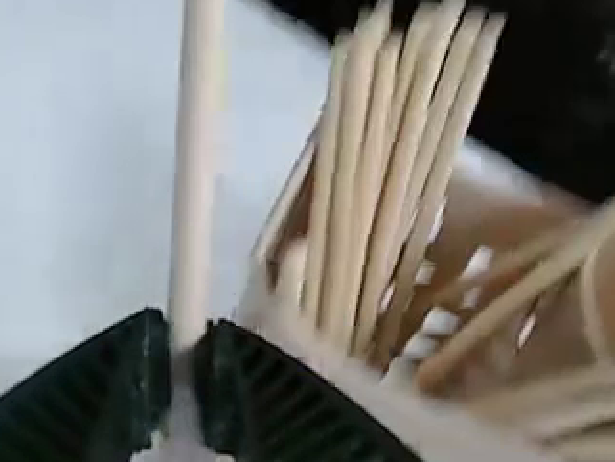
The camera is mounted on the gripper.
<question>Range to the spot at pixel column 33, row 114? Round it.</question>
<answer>The camera sees the spot at pixel column 33, row 114 at a depth of 39 cm.</answer>
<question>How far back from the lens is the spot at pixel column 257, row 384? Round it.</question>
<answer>The picture puts the spot at pixel column 257, row 384 at a depth of 12 cm.</answer>
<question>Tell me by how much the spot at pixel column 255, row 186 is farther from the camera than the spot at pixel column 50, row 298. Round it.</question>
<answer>The camera's distance to the spot at pixel column 255, row 186 is greater than its distance to the spot at pixel column 50, row 298 by 6 cm.</answer>
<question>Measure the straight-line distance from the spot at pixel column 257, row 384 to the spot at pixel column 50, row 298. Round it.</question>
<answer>The spot at pixel column 50, row 298 lies at a distance from the spot at pixel column 257, row 384 of about 25 cm.</answer>
